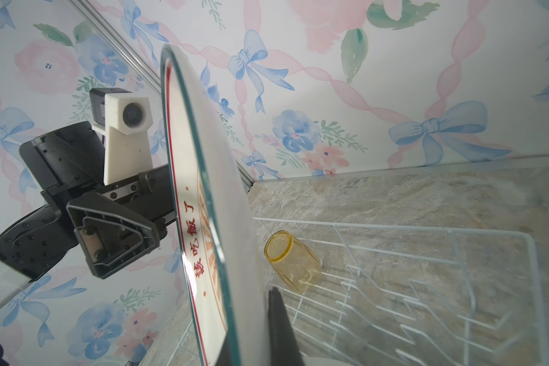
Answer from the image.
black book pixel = No black book visible
